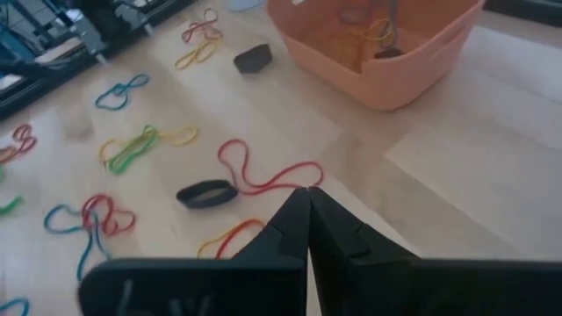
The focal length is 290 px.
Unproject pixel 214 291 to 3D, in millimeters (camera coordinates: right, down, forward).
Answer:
(-8, 17, 35)

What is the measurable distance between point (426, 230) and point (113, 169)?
0.357 m

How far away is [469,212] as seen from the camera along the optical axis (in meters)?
0.219

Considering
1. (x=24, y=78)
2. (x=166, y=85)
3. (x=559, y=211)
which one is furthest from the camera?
(x=24, y=78)

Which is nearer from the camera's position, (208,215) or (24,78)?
(208,215)

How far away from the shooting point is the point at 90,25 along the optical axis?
0.513 meters

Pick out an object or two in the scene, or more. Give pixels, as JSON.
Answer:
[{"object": "black band", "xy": [206, 193]}]

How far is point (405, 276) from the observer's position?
40mm

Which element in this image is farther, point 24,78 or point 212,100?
point 24,78

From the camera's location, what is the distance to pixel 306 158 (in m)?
0.292

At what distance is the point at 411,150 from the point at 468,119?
0.205ft

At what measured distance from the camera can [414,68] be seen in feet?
0.798

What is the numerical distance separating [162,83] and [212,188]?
0.253m

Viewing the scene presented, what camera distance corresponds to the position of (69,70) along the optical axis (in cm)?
54.2

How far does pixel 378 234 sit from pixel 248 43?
438 millimetres

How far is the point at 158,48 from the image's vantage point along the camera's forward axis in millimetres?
526

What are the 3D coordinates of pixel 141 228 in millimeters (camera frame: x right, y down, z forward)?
(-143, 75, 295)

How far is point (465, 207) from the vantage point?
0.729 ft
